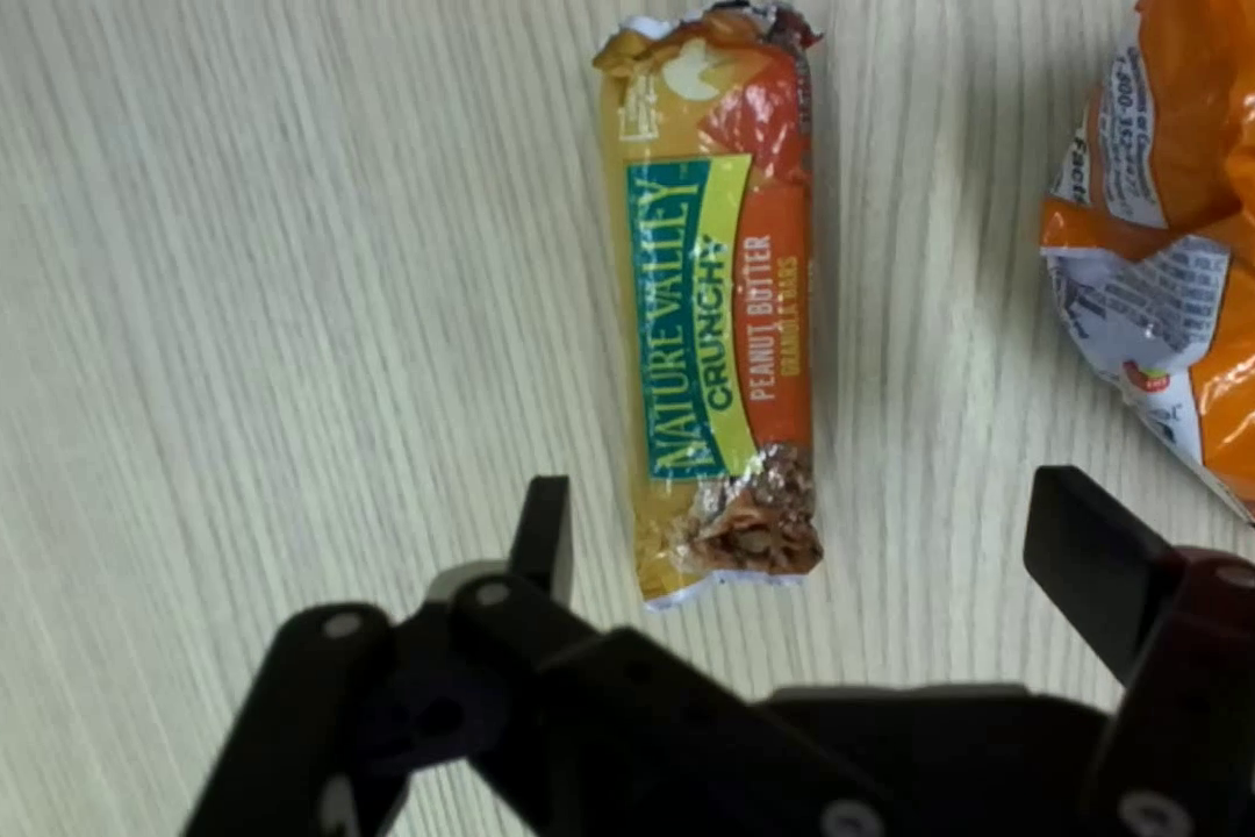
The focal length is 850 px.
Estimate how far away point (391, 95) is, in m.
0.189
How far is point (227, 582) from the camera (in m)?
0.220
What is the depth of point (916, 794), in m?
0.083
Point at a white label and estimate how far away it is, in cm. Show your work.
Position in the image: (1126, 102)
Edge pixels: (1119, 49), (1135, 223)
Span in pixels = sqrt((1135 - 1119)**2 + (223 - 49)**2) = 175 px
True span ~ 3.2 cm
Depth = focal length * true span / span in pixels = 850 * 3.2 / 175 = 15.5 cm
